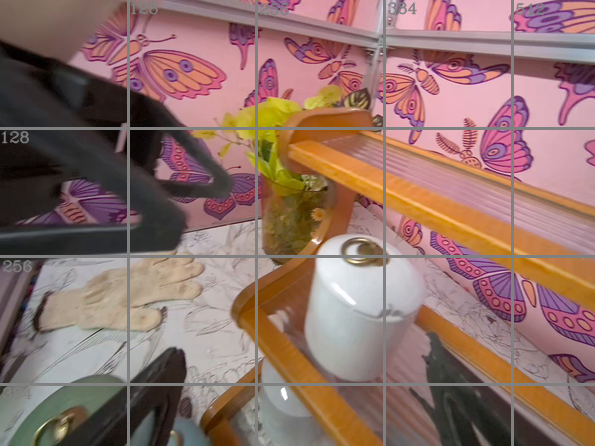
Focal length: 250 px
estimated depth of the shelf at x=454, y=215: 11.2 cm
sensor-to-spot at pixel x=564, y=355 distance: 40.5 cm
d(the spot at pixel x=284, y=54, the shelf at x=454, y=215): 55.1 cm
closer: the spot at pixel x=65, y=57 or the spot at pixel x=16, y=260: The spot at pixel x=16, y=260
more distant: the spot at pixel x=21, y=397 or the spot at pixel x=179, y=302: The spot at pixel x=179, y=302
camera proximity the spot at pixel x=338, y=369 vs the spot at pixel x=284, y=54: The spot at pixel x=338, y=369
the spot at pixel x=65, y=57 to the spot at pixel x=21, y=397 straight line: 36.8 cm
